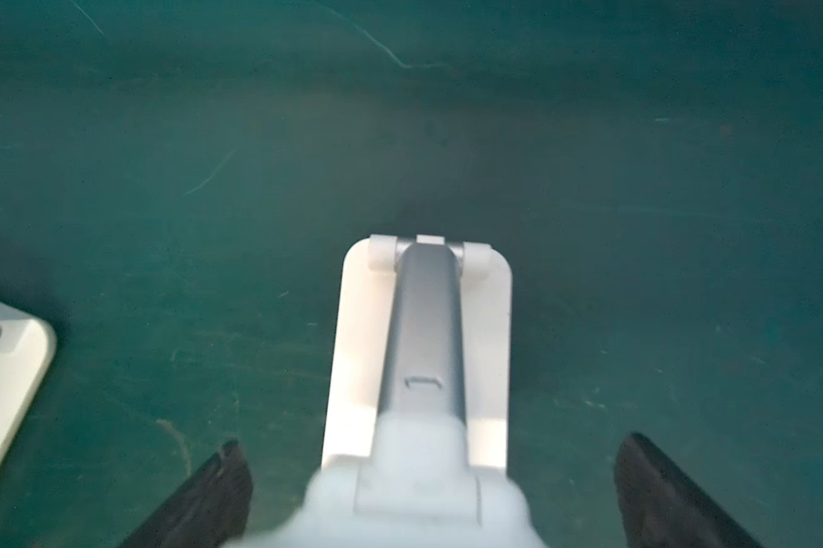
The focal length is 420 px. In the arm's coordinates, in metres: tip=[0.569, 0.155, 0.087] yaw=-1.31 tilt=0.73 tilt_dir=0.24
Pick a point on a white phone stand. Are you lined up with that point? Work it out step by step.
White phone stand: pixel (422, 332)
Spot straight below the gripper: (418, 464)
Offset right in the picture ≈ 0.002 m
Offset up in the picture ≈ 0.027 m
Picture right, in the arm's axes = (cos(yaw), sin(yaw)) = (cos(-1.31), sin(-1.31)) = (0.258, -0.966)
Picture up, in the arm's axes = (-sin(yaw), cos(yaw)) = (0.966, 0.258)
Move = offset right · picture right + offset up · picture up = 0.002 · (0.258, -0.966) + 0.027 · (0.966, 0.258) = (0.027, 0.005) m
Target = tip + move = (0.569, 0.155) + (0.027, 0.005) = (0.596, 0.160) m
Length of the move = √(0.027² + 0.005²) = 0.027 m
Lined up (within 0.02 m)? 0.027 ≥ 0.02, so no
